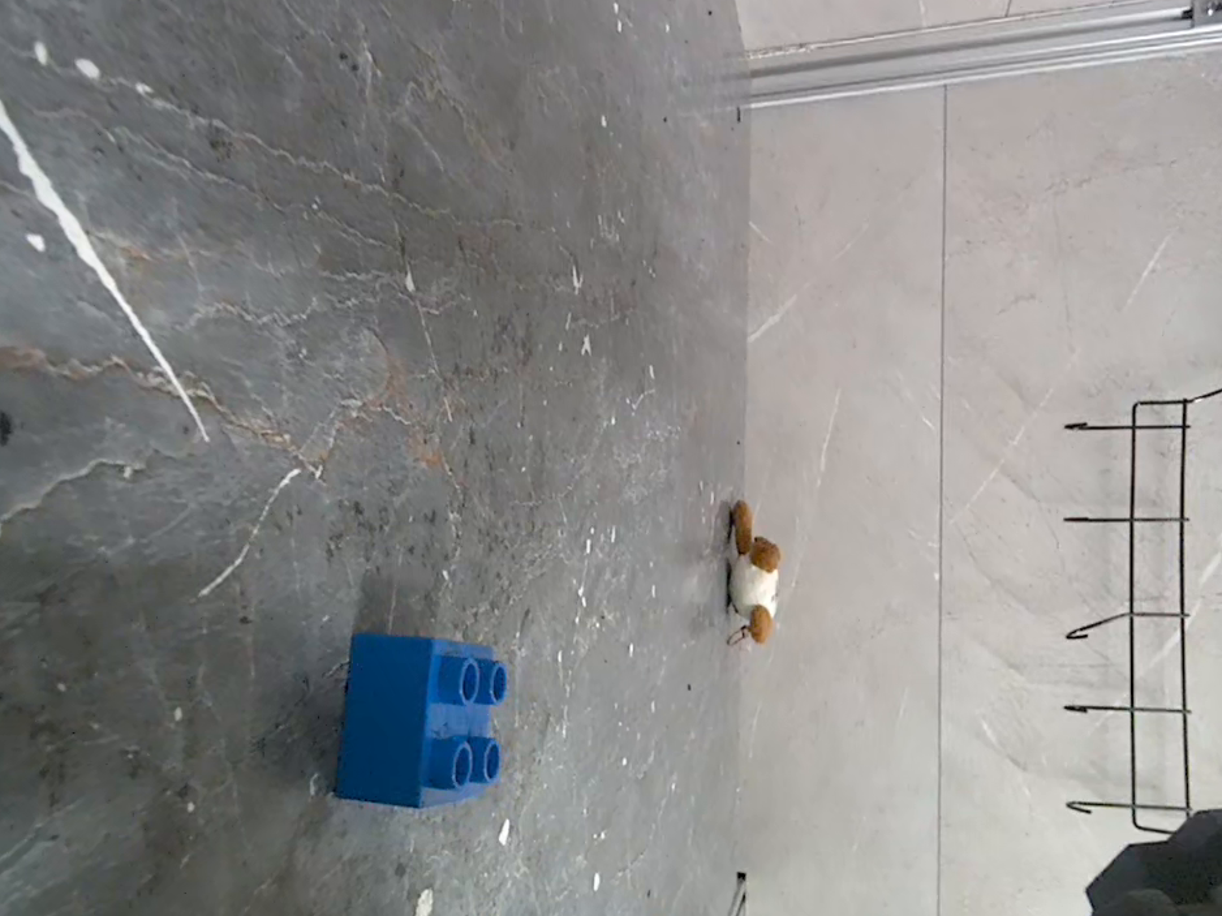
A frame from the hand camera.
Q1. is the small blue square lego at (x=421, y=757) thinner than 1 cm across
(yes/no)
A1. no

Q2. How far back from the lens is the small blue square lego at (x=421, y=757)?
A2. Maybe 17.4 cm.

